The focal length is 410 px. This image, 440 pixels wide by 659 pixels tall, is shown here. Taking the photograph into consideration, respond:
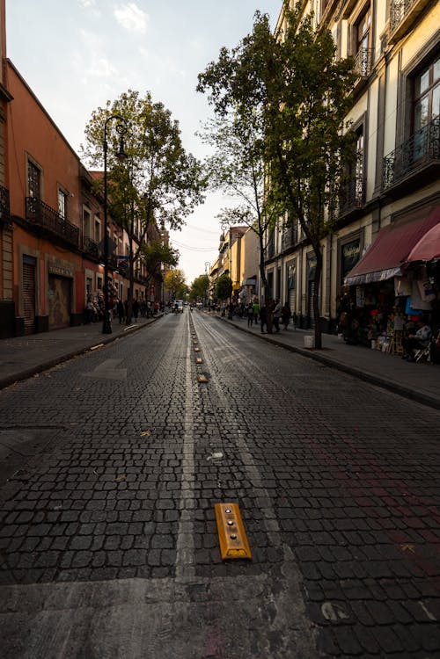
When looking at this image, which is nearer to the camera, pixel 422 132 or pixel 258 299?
pixel 422 132

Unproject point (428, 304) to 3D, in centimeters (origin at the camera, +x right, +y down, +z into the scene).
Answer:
(568, -68, 1114)

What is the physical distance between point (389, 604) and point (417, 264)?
10217 mm

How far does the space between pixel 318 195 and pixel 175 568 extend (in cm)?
1375

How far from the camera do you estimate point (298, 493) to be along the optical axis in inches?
132

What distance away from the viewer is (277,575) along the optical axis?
230cm

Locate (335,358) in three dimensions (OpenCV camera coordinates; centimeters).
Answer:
(328, 81, 1159)

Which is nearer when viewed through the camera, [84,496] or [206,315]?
[84,496]

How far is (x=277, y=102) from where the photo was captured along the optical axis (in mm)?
13164

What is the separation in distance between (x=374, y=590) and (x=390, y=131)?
53.4 feet

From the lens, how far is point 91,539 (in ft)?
8.63

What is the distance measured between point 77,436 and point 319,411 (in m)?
3.37

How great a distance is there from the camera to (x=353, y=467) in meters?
3.94

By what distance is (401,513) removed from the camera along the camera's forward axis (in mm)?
3066

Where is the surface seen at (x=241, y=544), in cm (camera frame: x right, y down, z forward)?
(13, 134, 254)

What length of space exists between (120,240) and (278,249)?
55.3 ft

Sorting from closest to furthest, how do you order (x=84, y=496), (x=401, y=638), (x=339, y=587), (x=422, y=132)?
(x=401, y=638) → (x=339, y=587) → (x=84, y=496) → (x=422, y=132)

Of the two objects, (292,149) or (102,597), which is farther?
(292,149)

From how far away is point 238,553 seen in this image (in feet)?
8.02

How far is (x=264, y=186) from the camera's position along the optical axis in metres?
23.3

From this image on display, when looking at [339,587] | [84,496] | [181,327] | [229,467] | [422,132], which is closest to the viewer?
[339,587]

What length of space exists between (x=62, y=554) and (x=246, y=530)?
1.16 m

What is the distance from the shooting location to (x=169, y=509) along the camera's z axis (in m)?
3.04
